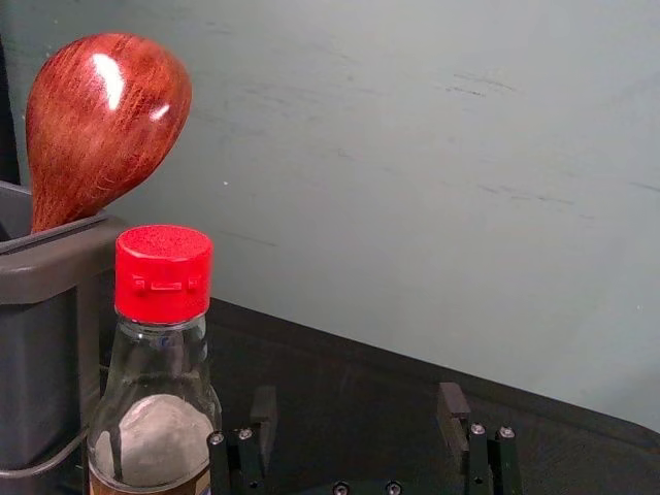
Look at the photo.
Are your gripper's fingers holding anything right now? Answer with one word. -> No
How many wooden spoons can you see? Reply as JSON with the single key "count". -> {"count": 1}
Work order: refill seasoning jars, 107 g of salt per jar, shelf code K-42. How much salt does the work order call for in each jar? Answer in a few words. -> 107 g
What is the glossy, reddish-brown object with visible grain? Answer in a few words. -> A wooden spoon
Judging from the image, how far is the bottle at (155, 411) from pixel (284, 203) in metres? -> 0.580
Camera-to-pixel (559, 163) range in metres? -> 0.586
